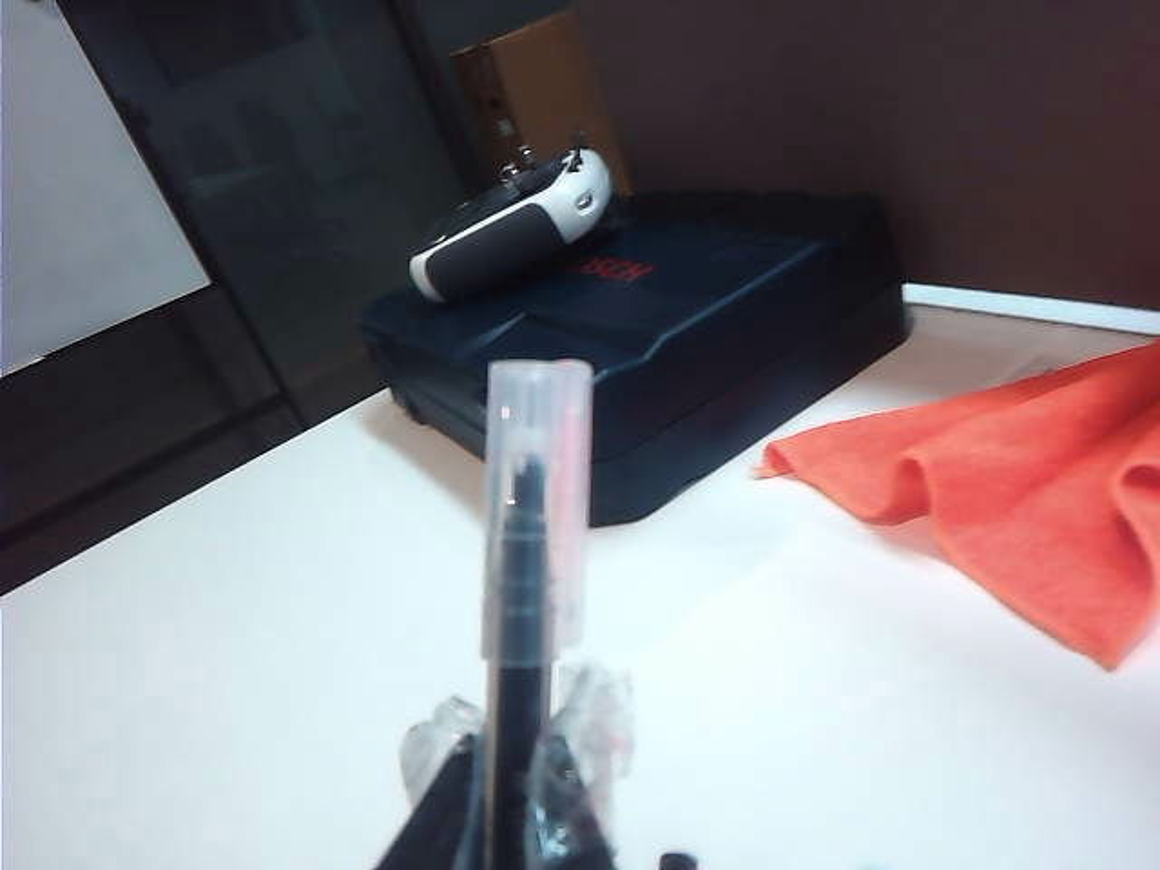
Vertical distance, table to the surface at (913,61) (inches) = 6.3
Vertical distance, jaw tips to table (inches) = 7.3
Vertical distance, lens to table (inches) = 10.1
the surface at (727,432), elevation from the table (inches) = 0.7
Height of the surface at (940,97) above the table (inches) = 5.5
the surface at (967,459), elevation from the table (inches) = 1.4
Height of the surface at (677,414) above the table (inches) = 1.9
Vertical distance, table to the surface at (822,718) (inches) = 0.0
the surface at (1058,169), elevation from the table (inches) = 3.8
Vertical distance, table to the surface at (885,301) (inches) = 1.2
